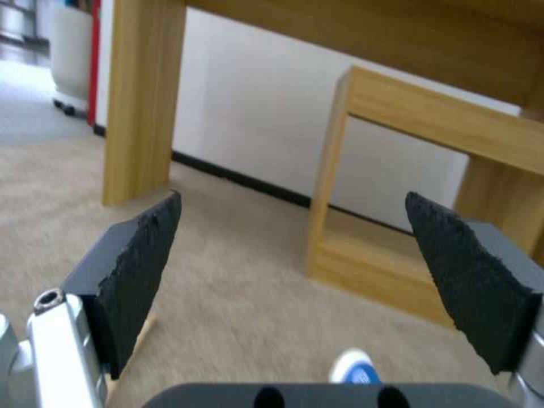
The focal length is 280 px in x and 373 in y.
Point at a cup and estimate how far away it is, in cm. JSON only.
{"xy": [355, 368], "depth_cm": 50.5}
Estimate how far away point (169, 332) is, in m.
0.545
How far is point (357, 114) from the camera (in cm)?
76.1
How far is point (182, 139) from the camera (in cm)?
153.8
